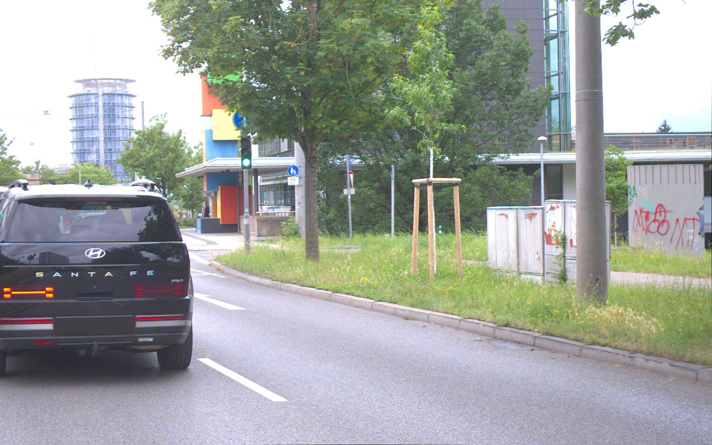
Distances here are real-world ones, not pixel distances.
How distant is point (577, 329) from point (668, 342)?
1.78m

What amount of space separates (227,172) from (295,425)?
194ft

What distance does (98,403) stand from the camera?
9855 millimetres

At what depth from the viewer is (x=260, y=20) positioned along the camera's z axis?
26967mm

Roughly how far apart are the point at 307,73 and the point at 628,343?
46.3 ft

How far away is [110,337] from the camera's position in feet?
33.4

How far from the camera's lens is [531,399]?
9.95 metres

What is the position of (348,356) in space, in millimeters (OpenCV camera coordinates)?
(-58, 1397, 12848)

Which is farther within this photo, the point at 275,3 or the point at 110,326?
the point at 275,3

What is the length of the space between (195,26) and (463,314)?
14.4 metres

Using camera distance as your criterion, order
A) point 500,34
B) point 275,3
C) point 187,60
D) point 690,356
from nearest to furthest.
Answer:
point 690,356 → point 275,3 → point 187,60 → point 500,34

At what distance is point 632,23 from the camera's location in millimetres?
14342

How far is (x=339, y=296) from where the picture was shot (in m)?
20.3

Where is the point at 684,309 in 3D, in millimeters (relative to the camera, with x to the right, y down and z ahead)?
(3745, 1026, 14410)

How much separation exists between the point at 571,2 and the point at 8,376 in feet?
24.3

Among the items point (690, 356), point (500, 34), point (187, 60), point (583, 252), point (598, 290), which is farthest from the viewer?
point (500, 34)

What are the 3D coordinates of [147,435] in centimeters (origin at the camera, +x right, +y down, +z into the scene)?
(-139, 146, 856)

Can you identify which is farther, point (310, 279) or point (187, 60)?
point (187, 60)

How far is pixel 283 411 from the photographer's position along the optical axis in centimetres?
934

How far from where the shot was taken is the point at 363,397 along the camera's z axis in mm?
10101

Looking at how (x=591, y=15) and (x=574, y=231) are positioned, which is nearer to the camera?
(x=591, y=15)

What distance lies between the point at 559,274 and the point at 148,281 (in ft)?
33.8

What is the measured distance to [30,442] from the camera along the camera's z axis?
811 cm
